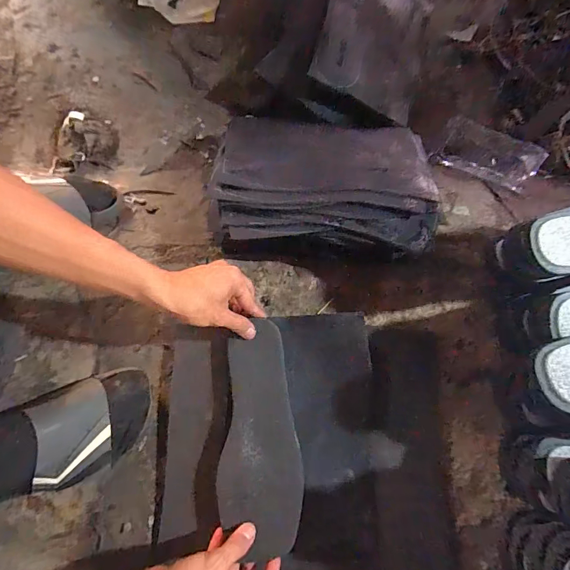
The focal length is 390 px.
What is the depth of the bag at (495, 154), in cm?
65.1
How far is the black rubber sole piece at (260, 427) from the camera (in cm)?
46.3
